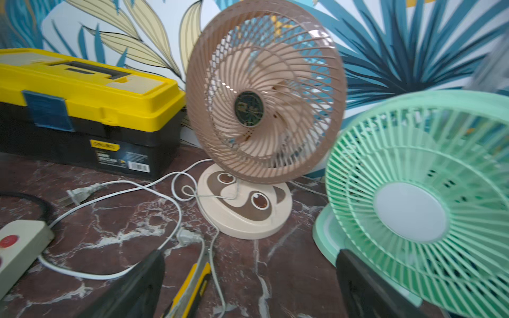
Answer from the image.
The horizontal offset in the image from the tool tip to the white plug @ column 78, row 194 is 0.307 meters left.
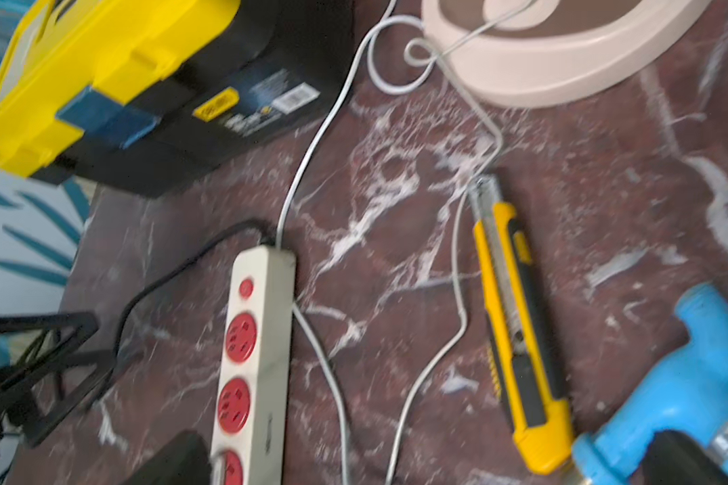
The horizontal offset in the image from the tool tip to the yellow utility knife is 0.052 meters right.
